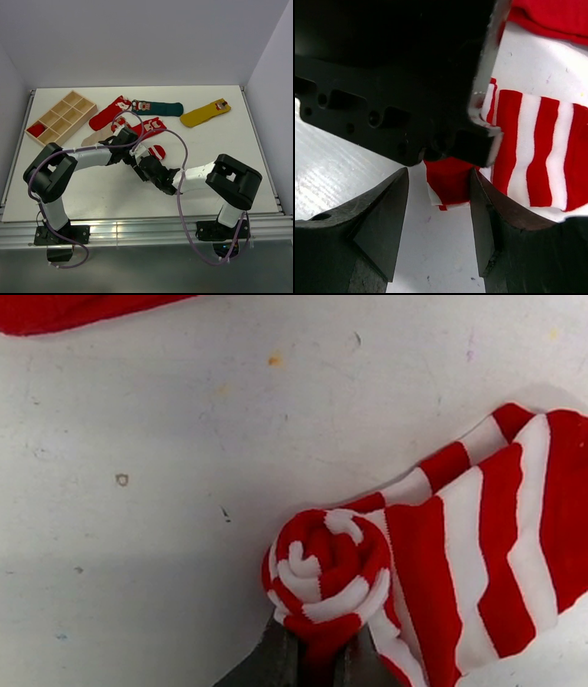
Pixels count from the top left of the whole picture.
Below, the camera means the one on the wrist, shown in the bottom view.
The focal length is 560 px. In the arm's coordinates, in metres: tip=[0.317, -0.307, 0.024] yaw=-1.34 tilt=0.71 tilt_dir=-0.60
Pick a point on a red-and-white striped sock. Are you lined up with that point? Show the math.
Red-and-white striped sock: pixel (496, 552)
Going straight down, the gripper lands at: (302, 599)
Error right in the image: about 0.060 m
Error up in the image: about 0.006 m
Image right, in the arm's axes = (cos(yaw), sin(yaw)) = (cos(-1.34), sin(-1.34)) = (0.229, -0.973)
Image up, in the arm's axes = (-sin(yaw), cos(yaw)) = (0.973, 0.229)
Move = error right * image right + error up * image up = 0.060 * (0.229, -0.973) + 0.006 * (0.973, 0.229) = (0.020, -0.057) m
Goal = tip + move = (0.317, -0.307) + (0.020, -0.057) = (0.337, -0.364) m
Length of the move = sqrt(0.020^2 + (-0.057)^2) = 0.060 m
Lined up (within 0.02 m)? 0.060 >= 0.02, so no
